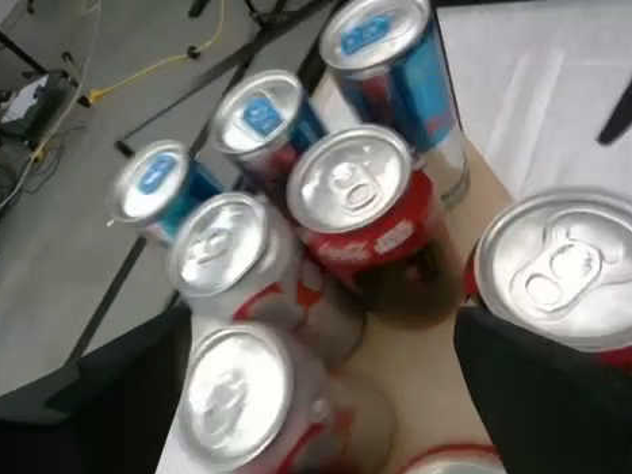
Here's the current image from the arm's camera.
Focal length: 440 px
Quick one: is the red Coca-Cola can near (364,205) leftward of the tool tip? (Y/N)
N
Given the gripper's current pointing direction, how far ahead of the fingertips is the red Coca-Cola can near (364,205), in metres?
0.071
